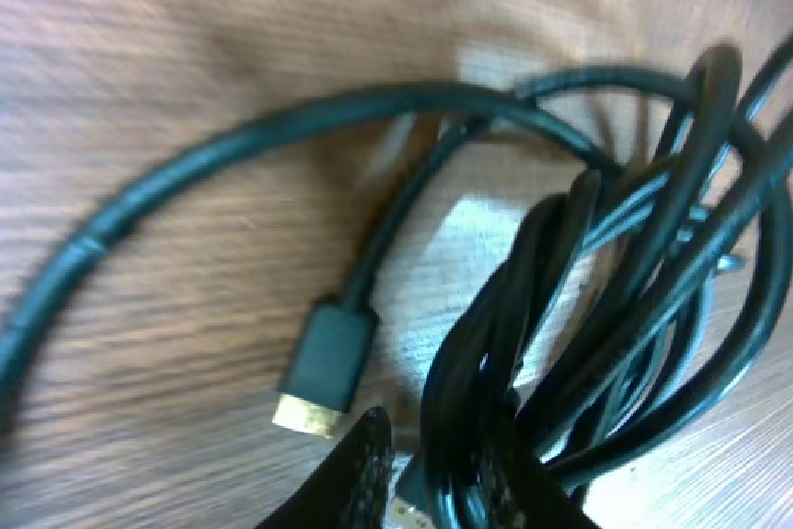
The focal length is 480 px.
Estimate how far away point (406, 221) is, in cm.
11.3
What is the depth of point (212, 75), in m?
0.083
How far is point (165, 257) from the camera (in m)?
0.085
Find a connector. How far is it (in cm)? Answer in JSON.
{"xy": [320, 381], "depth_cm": 10.4}
